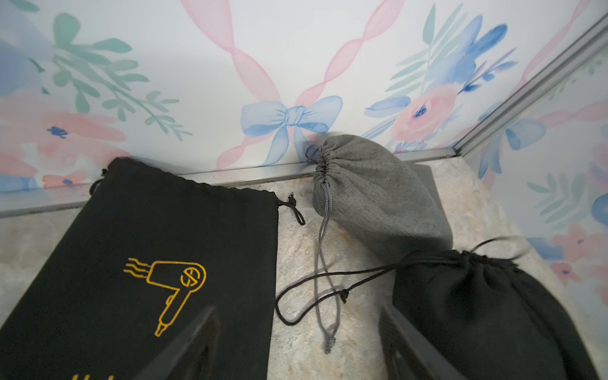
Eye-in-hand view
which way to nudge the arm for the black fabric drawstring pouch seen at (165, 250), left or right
left

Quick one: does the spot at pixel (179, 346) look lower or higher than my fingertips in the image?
lower

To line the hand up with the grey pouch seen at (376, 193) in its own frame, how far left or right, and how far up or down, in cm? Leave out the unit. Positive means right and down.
(9.2, 2.6)

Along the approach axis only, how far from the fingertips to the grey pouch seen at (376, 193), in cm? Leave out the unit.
16.2

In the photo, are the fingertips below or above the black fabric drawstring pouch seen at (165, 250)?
below

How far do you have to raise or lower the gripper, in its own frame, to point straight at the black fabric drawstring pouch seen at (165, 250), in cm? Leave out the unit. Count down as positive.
5.8

